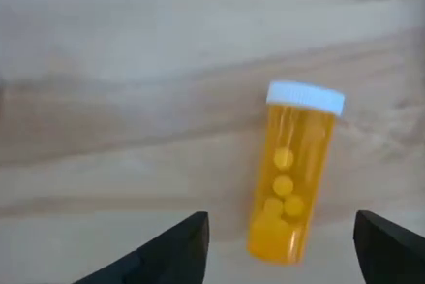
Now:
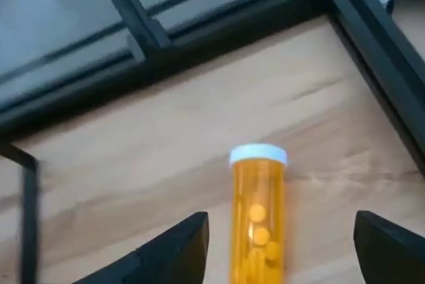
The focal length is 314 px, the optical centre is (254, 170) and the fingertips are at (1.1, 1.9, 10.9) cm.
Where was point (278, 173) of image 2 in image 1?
[328, 127]
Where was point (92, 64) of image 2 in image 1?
out of view
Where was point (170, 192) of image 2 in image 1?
[163, 99]
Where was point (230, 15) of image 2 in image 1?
out of view
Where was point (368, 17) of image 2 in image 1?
out of view
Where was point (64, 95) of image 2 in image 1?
out of view
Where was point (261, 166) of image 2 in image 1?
[311, 117]
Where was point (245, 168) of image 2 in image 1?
[291, 112]
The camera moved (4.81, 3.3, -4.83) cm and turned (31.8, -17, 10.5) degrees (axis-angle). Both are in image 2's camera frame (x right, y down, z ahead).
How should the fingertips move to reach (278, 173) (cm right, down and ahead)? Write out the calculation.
In image 1: (328, 127)
Lens distortion: small
Without the rotation = (328, 127) rotated by (-31.8, 17, -10.5) degrees = (456, 290)
Disparity in x = 456 - 278 = 178 px
Pixels from centre = 456 - 254 = 202 px
Depth = (focal length × move right - pixels from centre × move ahead) / disparity = (314 × 4.81 - 202 × (-4.83)) / 178 = (1510.34 - (-975.66)) / 178 = 2486 / 178 = 14.0 cm
Right of the camera = (x - centre x) × depth / focal length = (278 - 254) × 14.0 / 314 = 1.1 cm
Down from the camera = (y - centre y) × depth / focal length = (173 - 170) × 14.0 / 314 = 0.1 cm
From the fingertips = (right, down, depth) - fingertips = (1.1, 0.1, 14.0) - (1.1, 1.9, 10.9) = (0.0, -1.8, 3.1) cm
If I closed now, would that point be between the fingertips? no
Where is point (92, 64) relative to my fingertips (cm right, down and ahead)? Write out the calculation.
In image 1: out of view, so can't triangulate
Estimated depth ≈ 20.0 cm
Right of the camera = (x - centre x) × depth / focal length = (92 - 254) × 20.0 / 314 = -10.3 cm
Down from the camera = (y - centre y) × depth / focal length = (64 - 170) × 20.0 / 314 = -6.8 cm
From the fingertips = (right, down, depth) - fingertips = (-10.3, -6.8, 20.0) - (1.1, 1.9, 10.9) = (-11.4, -8.7, 9.1) cm
If I closed now, would that point be between the fingertips? no
